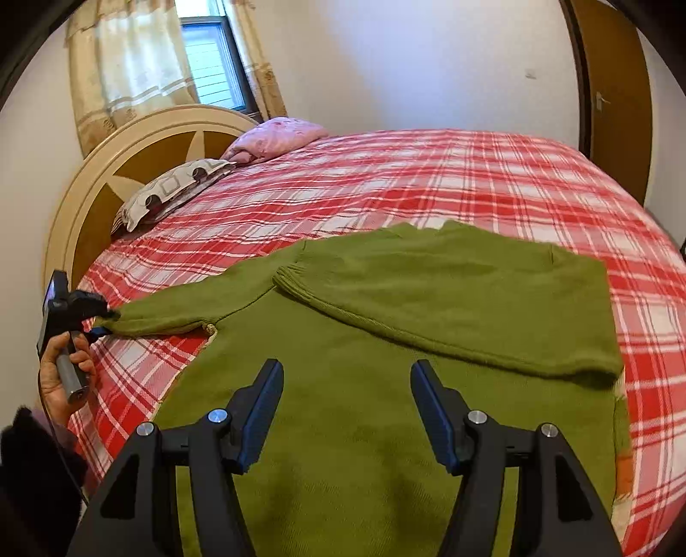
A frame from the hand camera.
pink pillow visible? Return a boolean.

true

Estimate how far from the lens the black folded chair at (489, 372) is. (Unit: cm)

can't see any black folded chair

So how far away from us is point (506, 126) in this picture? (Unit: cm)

148.5

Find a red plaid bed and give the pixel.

(472, 180)

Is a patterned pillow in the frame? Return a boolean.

true

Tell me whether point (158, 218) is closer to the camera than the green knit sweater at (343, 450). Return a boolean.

false

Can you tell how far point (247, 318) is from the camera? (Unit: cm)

26.7

